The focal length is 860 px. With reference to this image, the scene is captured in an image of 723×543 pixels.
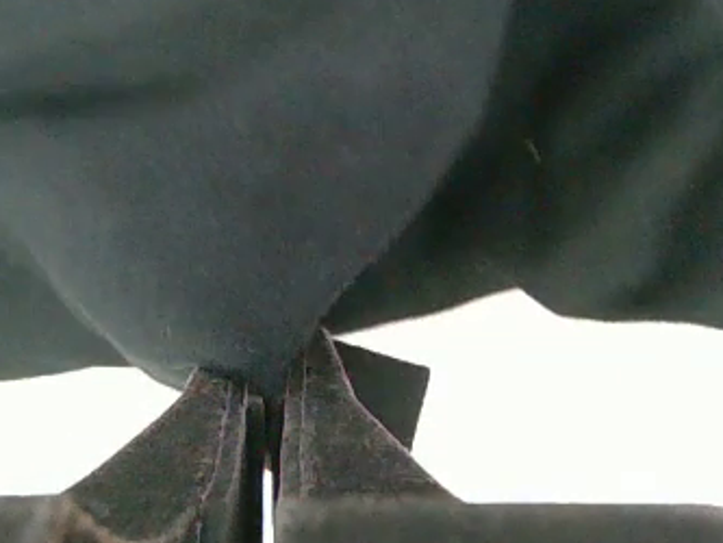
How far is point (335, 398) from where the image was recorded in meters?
0.105

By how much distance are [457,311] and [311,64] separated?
8.8cm

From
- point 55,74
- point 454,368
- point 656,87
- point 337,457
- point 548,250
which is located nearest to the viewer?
point 337,457

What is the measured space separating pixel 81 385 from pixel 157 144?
0.117 meters

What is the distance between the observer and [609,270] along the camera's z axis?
221 mm

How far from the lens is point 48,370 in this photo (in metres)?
0.309

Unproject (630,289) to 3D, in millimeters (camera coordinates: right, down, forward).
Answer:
(68, 4, 220)

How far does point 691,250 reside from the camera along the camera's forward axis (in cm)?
21.0

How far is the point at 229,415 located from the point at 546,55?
15.6 centimetres

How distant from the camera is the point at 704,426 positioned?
0.865 feet

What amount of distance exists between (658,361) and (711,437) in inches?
1.19

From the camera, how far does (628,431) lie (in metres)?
0.270

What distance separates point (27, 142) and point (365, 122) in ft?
0.366

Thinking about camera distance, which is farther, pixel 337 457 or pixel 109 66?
pixel 109 66

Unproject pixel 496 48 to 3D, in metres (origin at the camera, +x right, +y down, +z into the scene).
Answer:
(0.035, -0.058, 0.223)

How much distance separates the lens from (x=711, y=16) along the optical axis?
7.89 inches

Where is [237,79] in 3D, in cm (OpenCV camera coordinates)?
(-3.5, -5.4, 23.5)

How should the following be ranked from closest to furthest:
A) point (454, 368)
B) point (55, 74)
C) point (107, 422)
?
1. point (55, 74)
2. point (454, 368)
3. point (107, 422)

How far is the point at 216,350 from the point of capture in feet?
0.412

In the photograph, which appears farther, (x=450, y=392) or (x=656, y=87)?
(x=450, y=392)

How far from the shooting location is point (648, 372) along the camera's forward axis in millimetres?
260

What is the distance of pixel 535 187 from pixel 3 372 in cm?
20.8

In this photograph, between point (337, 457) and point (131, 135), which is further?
point (131, 135)
